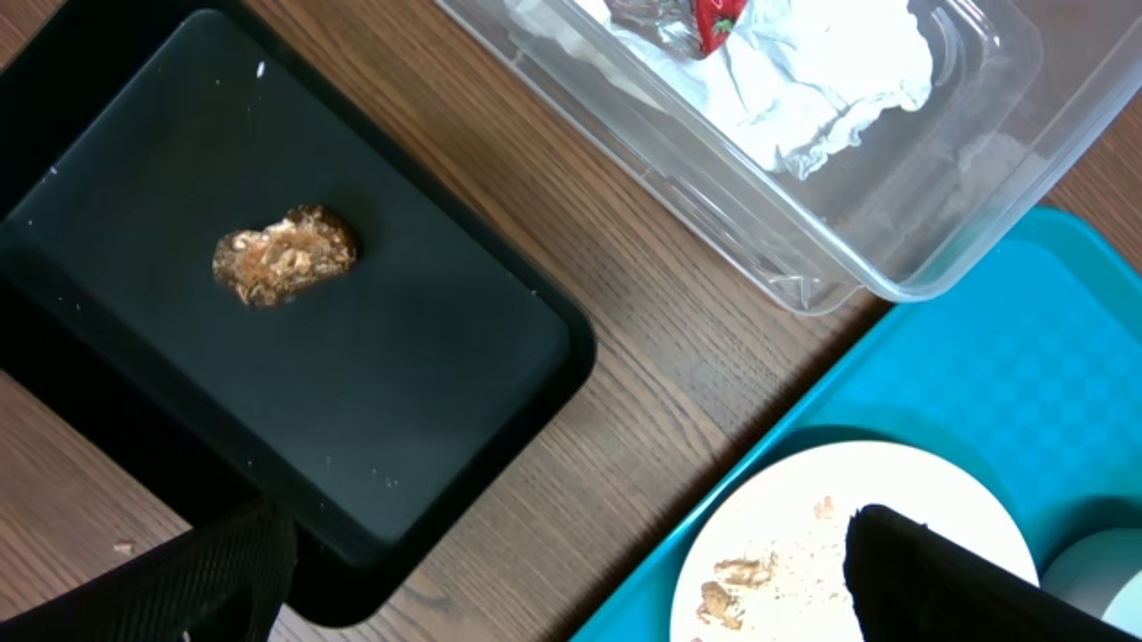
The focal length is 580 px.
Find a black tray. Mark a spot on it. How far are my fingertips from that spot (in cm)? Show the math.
Where the fingertips would meet: pixel (567, 527), depth ≈ 9.5 cm
Black tray: pixel (354, 402), depth ≈ 29.6 cm
Forward = object depth - fingertip depth = 29.6 - 9.5 = 20.1 cm
Right of the fingertips ≈ -11.1 cm
Down from the fingertips ≈ 0.7 cm
Total distance = sqrt(forward^2 + right^2 + down^2) = sqrt(20.1^2 + (-11.1)^2 + 0.7^2) = 23.0 cm
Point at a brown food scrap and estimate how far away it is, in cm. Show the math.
Pixel: (275, 261)
Edge pixels: (220, 281), (348, 231)
Size in pixels = sqrt((348 - 220)^2 + (281 - 231)^2) = 137 px
Actual size ≈ 6.6 cm
Depth = focal length * actual size / size in pixels = 580 * 6.6 / 137 = 27.9 cm
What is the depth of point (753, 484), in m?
0.29
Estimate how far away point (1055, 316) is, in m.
0.31
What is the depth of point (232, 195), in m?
0.29
